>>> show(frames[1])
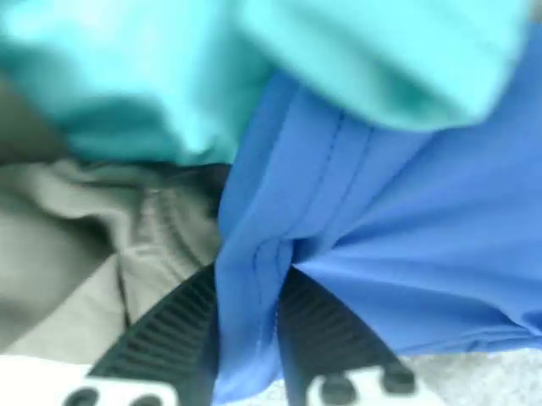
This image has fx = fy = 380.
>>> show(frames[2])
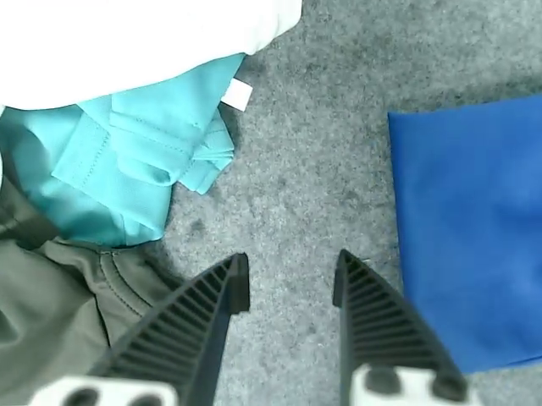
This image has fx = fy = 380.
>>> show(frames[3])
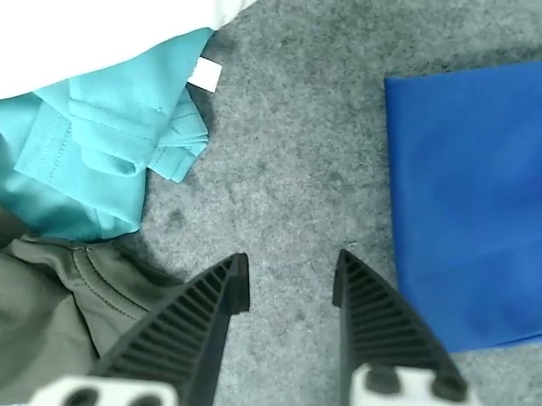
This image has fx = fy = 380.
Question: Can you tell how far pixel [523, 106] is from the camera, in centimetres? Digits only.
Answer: 21

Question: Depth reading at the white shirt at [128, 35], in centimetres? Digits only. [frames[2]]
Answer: 15

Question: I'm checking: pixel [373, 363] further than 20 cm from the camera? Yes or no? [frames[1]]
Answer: No

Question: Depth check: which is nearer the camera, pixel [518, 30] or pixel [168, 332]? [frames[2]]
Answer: pixel [168, 332]

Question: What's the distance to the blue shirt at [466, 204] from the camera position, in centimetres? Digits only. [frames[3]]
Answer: 23

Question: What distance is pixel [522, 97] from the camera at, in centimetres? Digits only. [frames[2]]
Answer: 23

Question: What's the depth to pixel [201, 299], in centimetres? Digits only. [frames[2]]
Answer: 11

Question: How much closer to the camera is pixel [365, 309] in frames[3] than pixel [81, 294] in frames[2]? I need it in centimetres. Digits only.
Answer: 12

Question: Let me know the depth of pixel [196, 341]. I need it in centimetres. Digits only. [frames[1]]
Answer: 9

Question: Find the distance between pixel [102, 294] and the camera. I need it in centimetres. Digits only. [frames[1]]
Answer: 14

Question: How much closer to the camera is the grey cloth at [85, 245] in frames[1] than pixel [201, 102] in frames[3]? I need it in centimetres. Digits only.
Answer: 12

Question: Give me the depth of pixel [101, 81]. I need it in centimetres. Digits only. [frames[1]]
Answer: 10

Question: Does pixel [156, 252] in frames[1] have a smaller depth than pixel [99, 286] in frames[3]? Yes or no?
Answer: Yes

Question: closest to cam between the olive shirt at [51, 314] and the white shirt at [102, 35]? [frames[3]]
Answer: white shirt

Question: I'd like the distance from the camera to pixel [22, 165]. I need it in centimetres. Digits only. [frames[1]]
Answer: 9

